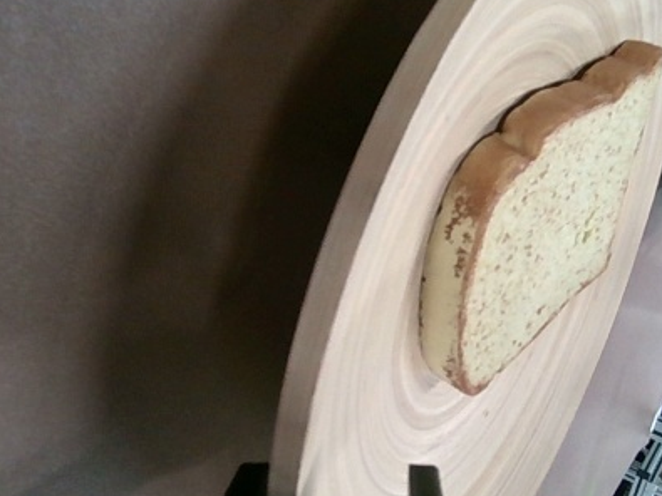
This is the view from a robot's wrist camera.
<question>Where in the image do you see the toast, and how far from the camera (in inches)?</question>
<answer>(542,232), 9.2 inches</answer>
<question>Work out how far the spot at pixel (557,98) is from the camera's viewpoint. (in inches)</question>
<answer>8.7</answer>
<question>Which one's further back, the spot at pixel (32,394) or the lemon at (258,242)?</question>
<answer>can't see any lemon</answer>
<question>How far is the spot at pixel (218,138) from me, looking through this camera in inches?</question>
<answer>5.8</answer>
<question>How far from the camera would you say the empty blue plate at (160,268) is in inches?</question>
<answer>no empty blue plate in view</answer>
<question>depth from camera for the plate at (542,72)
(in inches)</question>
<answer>8.9</answer>
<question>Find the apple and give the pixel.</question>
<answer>not in this picture</answer>
